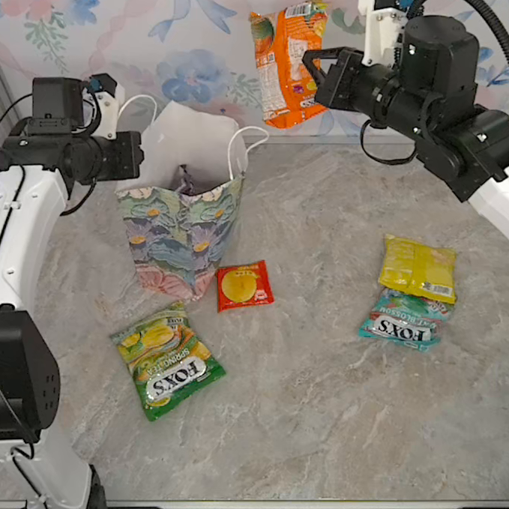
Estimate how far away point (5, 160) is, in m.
0.59
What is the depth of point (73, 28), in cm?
105.7
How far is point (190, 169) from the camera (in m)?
1.04
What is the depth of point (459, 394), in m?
0.88
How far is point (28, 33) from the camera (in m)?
1.06
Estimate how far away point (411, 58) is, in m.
0.54
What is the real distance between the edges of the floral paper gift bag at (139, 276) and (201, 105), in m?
0.31
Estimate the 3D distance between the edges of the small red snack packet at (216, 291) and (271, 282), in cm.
10.0
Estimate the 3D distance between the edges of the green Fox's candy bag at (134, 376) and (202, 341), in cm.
11.8
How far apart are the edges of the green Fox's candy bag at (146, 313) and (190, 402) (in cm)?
16.3
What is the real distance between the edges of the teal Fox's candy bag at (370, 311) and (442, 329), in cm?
11.7
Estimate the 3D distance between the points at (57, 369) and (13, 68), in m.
0.79
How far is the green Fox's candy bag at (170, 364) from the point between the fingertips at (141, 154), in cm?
33.3
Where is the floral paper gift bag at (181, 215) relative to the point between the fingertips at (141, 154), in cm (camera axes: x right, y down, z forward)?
6.8, 9.3, -4.5
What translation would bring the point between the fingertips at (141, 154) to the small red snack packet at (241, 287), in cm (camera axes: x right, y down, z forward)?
15.3, 22.5, 11.6
